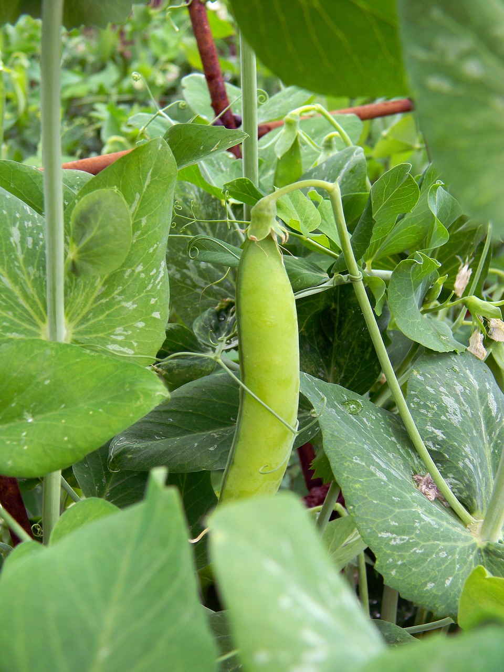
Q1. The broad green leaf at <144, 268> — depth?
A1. 24.7 cm.

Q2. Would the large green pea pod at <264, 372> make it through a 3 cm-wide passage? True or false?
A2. True.

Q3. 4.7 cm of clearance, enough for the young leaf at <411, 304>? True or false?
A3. True.

